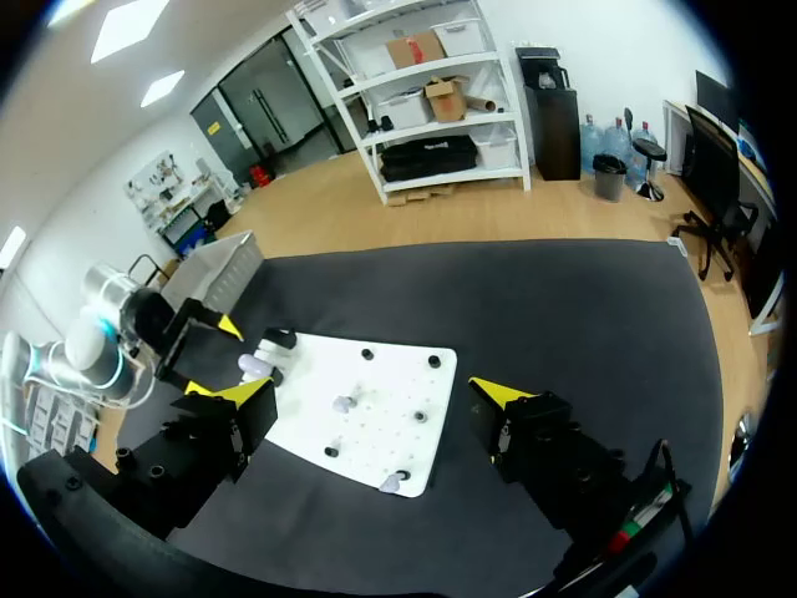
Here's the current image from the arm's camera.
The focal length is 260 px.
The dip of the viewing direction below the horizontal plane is 47 degrees.
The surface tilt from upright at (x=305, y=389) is 90 degrees.
